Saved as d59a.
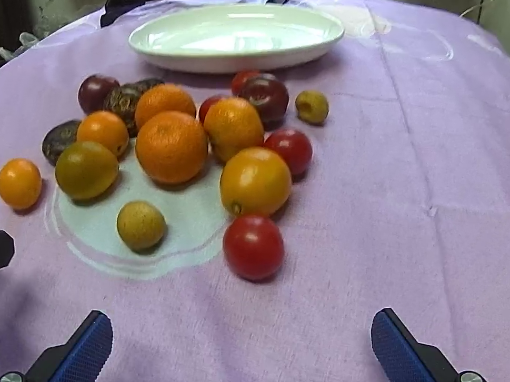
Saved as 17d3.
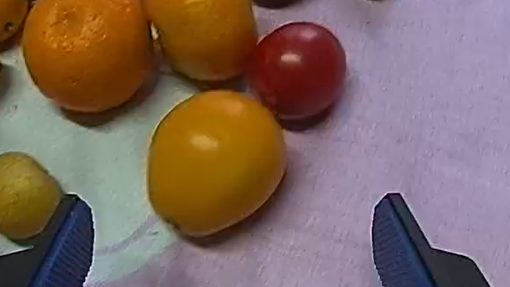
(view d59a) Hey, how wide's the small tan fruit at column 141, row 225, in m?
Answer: 0.028 meters
